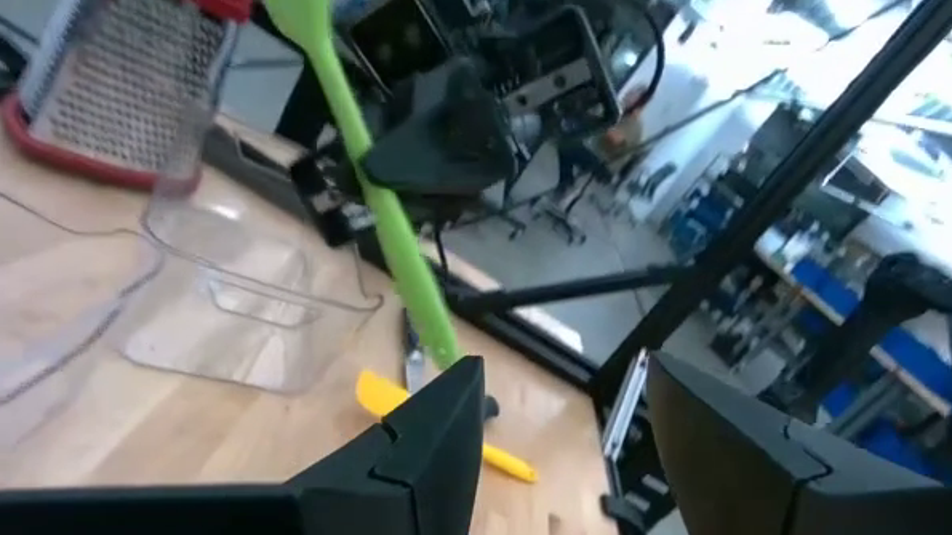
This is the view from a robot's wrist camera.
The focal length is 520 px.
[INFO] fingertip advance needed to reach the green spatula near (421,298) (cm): 9
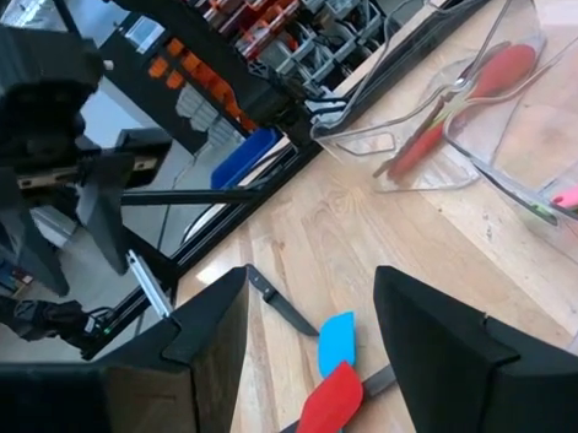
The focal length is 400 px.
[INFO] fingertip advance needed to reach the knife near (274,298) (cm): 32
